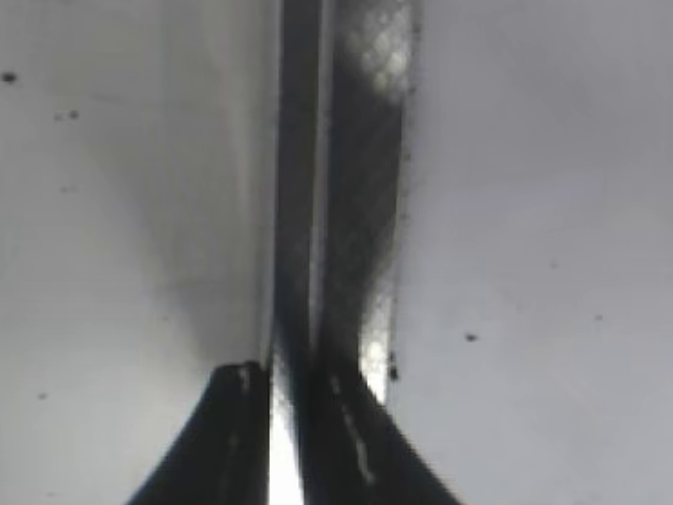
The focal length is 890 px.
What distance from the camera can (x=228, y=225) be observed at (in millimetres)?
110

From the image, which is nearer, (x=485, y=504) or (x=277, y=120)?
(x=277, y=120)

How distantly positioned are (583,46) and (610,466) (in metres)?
0.06

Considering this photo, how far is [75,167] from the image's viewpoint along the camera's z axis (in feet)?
0.34

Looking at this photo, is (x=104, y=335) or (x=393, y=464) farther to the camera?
(x=104, y=335)

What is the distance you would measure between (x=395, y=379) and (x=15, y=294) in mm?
50

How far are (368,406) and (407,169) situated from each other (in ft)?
0.09

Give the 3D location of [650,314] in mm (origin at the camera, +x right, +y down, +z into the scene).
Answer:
(40, 8, 120)

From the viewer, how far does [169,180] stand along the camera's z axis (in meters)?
0.11

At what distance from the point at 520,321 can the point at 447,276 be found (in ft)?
0.04

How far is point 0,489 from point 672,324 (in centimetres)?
9.3

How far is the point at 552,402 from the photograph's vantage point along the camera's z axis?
4.87 inches

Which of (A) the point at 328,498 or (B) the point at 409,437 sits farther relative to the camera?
(B) the point at 409,437

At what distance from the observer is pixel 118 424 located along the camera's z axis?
0.12m

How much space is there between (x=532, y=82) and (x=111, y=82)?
4.9 cm

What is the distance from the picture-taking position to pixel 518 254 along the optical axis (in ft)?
0.37

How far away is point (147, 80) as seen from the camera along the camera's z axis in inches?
3.98

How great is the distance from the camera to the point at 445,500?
87mm

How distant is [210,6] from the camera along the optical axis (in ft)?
0.32

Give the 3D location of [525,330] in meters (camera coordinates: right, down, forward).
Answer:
(0.024, 0.010, 0.119)

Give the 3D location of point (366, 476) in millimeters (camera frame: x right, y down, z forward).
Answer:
(3, 22, 89)
